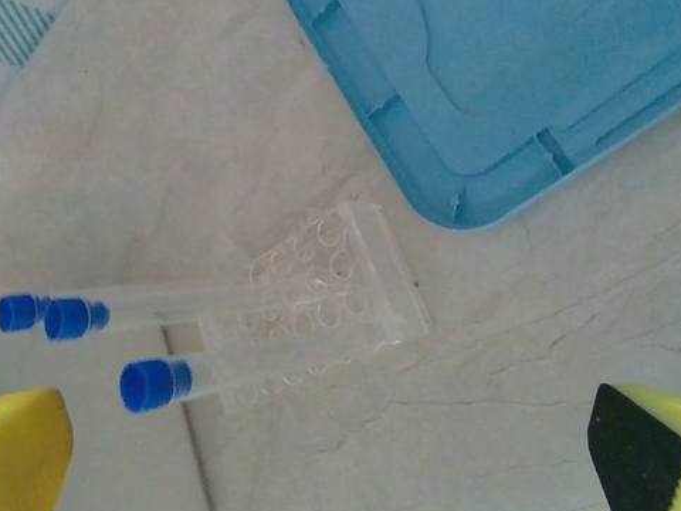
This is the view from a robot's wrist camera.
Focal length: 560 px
**Suppose a half-photo thumbnail must exclude the blue cap at pixel (x=152, y=383). Which half, left or right, should it show?**
Right

**A horizontal line sweeps down the photo from the top edge. Which of the lid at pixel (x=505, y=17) or the blue cap at pixel (x=152, y=383) does it touch first?**
The lid

**If the lid were pushed directly toward the centre of the photo, which way would it move in the image, left or right?**
Left

**With the photo rotated by one half turn, is the blue cap at pixel (x=152, y=383) to the left or right of the lid?**
Right

**First claim: the blue cap at pixel (x=152, y=383) is not nearer the camera than the lid. Second claim: the lid is not nearer the camera than the blue cap at pixel (x=152, y=383). Which is accurate, the first claim or the second claim?**
The second claim

**Using a camera frame where z increases straight out from the lens, is the z value of the lid larger than that of the blue cap at pixel (x=152, y=383)?**
Yes

